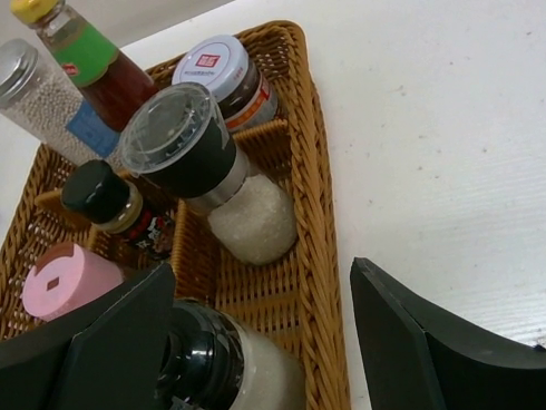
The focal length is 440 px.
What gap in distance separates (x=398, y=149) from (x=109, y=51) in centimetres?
22.6

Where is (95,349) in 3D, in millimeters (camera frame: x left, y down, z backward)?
(35, 29, -86)

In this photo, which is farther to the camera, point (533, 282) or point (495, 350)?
point (533, 282)

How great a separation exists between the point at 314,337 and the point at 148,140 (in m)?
0.137

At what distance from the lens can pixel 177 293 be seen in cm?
28.7

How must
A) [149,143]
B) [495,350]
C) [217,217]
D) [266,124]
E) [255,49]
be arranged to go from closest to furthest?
[495,350], [149,143], [217,217], [266,124], [255,49]

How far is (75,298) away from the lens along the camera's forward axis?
0.789 ft

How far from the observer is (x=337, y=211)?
0.336 metres

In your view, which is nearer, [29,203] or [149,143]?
[149,143]

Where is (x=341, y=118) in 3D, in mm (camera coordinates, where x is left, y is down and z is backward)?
(-60, -75, -383)

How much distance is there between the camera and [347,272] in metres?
0.305

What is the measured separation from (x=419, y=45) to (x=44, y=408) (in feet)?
1.323

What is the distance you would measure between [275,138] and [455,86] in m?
0.152

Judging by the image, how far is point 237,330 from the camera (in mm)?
205

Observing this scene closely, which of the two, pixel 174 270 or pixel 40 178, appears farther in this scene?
pixel 40 178

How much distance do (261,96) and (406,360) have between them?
0.892ft

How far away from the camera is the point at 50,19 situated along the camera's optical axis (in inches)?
11.15

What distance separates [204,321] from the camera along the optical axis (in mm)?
188

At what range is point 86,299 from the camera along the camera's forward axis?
0.805 feet

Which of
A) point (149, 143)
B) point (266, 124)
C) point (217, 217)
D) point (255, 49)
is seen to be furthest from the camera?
point (255, 49)

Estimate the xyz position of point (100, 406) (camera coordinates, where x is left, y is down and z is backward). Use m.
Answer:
(0.035, 0.041, -0.088)

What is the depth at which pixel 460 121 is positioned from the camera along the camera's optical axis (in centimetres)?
33.1

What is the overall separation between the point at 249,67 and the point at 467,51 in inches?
7.39
